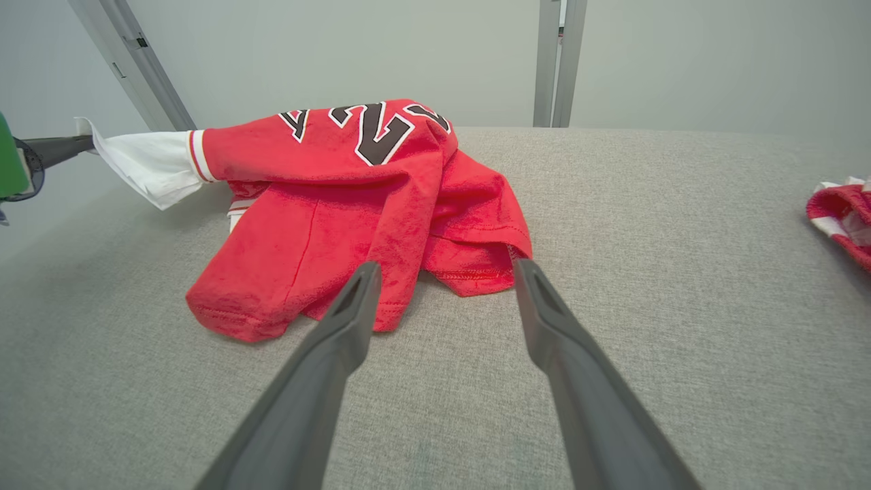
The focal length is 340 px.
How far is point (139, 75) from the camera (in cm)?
80.4
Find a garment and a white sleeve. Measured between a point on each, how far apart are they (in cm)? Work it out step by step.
Garment: pixel (358, 186), depth ~ 25.3 cm
White sleeve: pixel (150, 158), depth ~ 29.7 cm
Gap across the image ~ 20.5 cm
Depth gap = 29.7 - 25.3 = 4.4 cm
Distance = sqrt(gap across the image**2 + depth gap**2) = sqrt(20.5**2 + 4.4**2) = 21.0 cm
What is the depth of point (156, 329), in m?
0.246
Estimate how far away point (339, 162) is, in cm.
25.4
